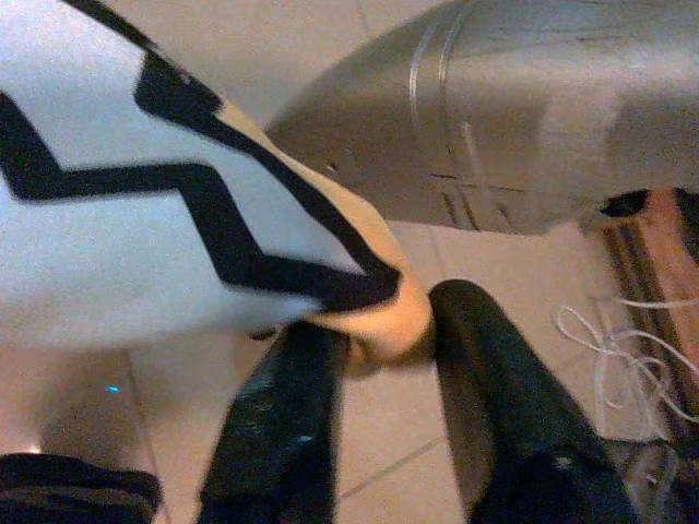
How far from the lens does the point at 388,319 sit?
77mm

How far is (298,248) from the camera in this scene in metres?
0.069

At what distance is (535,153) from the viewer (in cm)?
14.9

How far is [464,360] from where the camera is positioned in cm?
7.5

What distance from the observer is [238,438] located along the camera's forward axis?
0.199ft

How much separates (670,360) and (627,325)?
10.3cm

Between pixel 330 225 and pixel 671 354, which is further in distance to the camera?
pixel 671 354

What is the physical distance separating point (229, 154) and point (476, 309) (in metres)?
0.051

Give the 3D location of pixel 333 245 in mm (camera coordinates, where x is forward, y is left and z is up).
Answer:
(73, 3, 3)

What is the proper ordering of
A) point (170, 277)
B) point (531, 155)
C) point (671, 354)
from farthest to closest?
point (671, 354), point (531, 155), point (170, 277)

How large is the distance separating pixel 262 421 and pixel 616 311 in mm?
1027

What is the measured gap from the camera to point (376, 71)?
177 mm

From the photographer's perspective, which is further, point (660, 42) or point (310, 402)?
point (660, 42)

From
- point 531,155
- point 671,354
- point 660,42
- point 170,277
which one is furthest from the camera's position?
point 671,354

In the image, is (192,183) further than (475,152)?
No

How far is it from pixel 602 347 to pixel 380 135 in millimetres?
885

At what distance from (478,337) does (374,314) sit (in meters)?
0.018

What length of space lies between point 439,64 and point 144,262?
0.438 ft

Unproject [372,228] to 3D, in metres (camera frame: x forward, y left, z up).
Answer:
(0.082, -0.003, 0.006)

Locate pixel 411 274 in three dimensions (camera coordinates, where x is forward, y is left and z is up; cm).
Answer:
(8.4, -1.1, -0.2)

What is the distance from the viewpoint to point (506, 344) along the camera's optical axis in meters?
0.074

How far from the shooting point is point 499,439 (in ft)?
0.205

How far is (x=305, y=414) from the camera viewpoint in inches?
2.43
